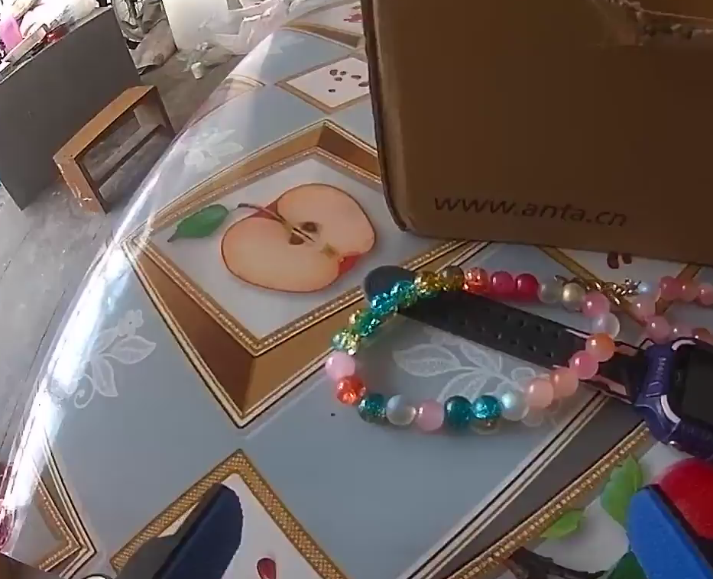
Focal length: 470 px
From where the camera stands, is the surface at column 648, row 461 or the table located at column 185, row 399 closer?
surface at column 648, row 461
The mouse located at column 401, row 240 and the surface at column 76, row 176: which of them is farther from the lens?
Not in this picture
